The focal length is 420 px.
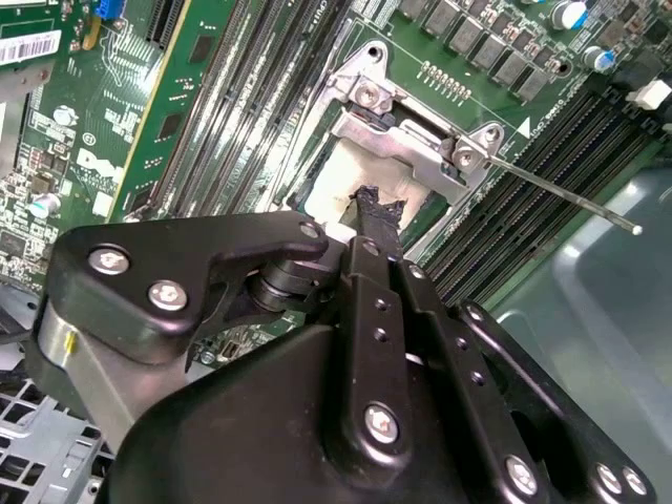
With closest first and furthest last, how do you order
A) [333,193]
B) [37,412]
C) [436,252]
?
1. [333,193]
2. [436,252]
3. [37,412]

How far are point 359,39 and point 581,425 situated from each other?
0.134 m

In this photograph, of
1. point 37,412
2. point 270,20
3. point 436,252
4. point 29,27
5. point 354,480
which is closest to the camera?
point 354,480

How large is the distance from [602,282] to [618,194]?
1.61 inches

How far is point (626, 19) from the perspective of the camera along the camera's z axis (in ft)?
0.462

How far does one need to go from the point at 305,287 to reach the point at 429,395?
1.70 inches

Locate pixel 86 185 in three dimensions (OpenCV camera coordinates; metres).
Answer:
(-0.109, -0.028, 0.182)

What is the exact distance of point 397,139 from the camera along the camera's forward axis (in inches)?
5.92

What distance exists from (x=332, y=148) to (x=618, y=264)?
4.90 inches

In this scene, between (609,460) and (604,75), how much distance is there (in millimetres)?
129

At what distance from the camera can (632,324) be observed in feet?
0.488

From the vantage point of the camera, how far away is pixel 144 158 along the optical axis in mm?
146

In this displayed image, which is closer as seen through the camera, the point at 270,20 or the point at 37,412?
the point at 270,20

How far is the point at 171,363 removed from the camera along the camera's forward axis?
0.072m

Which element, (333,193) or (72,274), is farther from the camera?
(333,193)

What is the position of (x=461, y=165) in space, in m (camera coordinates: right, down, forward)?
(0.050, -0.033, 0.164)

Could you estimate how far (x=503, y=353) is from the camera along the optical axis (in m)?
0.107

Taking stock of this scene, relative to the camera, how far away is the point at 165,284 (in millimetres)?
72

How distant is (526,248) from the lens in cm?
18.9

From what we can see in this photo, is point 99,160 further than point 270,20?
Yes

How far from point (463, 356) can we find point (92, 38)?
0.156 metres

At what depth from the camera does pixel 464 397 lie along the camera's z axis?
0.077 m

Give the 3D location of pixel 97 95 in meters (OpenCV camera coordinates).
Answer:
(-0.092, -0.060, 0.160)
